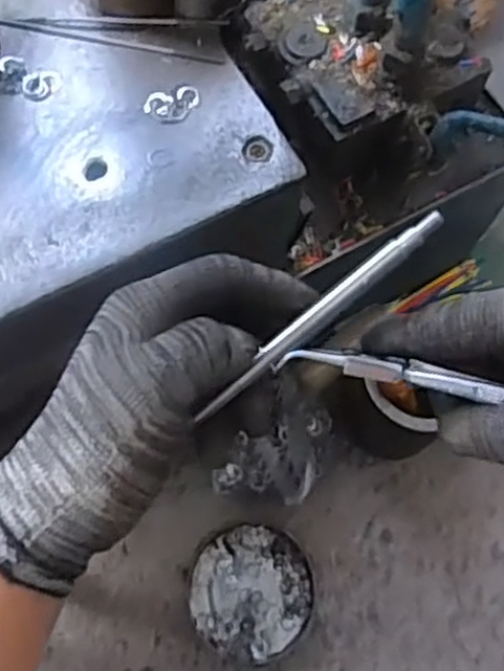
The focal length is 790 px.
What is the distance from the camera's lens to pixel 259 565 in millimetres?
832

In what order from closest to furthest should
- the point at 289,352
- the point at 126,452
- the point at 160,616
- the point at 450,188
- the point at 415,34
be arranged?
the point at 126,452 < the point at 289,352 < the point at 415,34 < the point at 450,188 < the point at 160,616

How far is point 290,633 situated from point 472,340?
552mm

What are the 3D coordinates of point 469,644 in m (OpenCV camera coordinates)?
(0.213, 0.297, 0.826)

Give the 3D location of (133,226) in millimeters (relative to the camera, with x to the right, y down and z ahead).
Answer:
(-72, -67, 472)

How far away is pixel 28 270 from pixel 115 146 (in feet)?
0.33

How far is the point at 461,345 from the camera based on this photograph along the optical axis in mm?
345

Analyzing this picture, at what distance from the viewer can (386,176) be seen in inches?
27.43

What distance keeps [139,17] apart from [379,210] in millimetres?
289

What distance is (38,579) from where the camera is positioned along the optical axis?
316 mm

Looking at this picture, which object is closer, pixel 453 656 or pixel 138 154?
pixel 138 154

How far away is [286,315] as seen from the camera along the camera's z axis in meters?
0.36

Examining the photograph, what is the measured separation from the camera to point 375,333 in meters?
0.37

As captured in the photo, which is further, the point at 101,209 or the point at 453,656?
the point at 453,656

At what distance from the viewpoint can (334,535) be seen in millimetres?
852

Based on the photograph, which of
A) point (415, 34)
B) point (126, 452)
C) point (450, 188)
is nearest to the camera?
point (126, 452)

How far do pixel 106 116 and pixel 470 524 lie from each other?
23.60 inches

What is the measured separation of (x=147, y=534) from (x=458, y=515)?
12.84 inches

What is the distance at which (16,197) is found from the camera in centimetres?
47.4

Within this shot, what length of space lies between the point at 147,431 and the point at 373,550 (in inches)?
23.49

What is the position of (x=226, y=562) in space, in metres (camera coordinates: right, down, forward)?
(-0.026, 0.224, 0.833)

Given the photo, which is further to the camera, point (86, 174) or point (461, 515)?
point (461, 515)

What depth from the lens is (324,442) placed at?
842 millimetres
